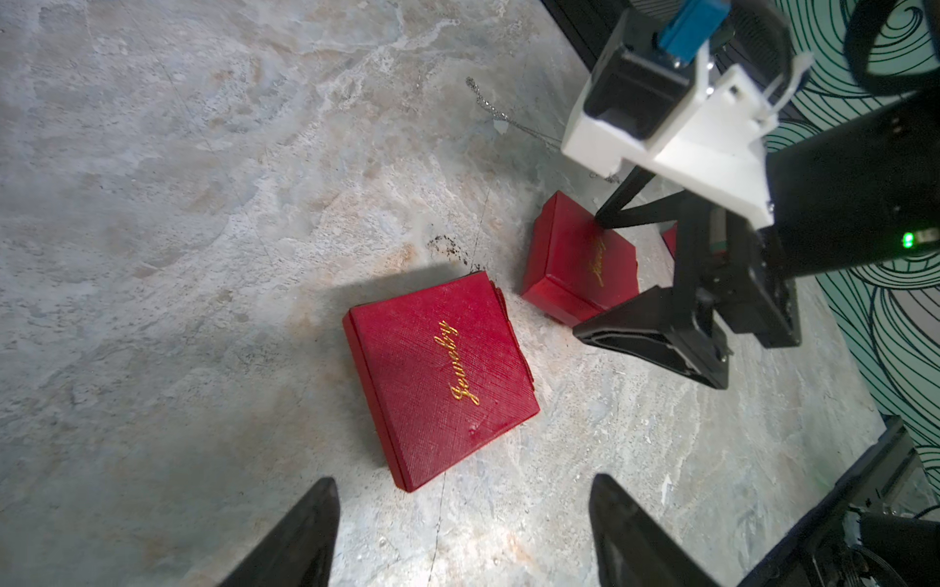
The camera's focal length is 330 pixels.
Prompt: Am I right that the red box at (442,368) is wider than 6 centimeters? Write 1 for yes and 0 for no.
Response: 1

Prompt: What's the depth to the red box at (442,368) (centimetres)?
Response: Depth: 17.1 centimeters.

